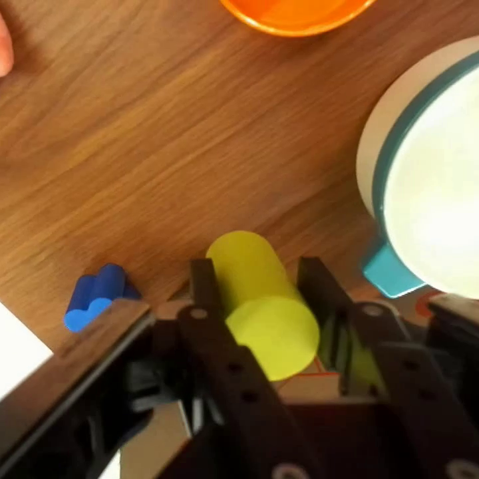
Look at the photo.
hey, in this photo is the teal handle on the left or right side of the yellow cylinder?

Right.

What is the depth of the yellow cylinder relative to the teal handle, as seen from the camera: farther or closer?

Closer.

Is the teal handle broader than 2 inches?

No.

